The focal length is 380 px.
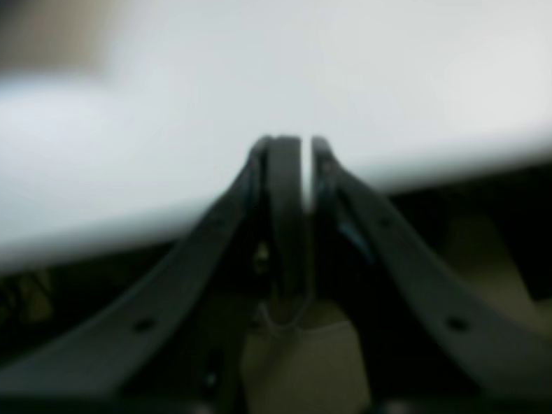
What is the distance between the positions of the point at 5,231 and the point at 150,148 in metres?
0.058

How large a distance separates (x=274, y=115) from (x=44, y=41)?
0.091 m

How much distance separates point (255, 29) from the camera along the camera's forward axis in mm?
143

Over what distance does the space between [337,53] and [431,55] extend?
0.035 m

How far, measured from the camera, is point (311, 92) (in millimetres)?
139

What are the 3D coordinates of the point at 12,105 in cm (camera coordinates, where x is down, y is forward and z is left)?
(-3.7, 14.6, 9.6)

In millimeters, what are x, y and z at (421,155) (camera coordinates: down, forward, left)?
(-18, 134, -52)

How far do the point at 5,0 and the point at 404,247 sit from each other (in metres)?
0.173

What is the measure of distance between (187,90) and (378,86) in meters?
0.070

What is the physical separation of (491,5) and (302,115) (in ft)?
0.277

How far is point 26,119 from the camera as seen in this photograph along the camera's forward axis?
14.5 cm

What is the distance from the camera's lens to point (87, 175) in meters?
0.142

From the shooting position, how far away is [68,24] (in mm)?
148

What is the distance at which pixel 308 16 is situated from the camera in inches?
5.59

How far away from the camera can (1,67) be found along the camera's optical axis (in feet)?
0.484

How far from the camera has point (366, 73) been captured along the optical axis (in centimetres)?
13.9

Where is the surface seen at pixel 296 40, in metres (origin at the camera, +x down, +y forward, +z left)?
(-0.062, 0.141, -0.008)

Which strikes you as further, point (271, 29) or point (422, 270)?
point (271, 29)

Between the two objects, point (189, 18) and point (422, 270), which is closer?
point (422, 270)

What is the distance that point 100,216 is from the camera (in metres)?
0.140
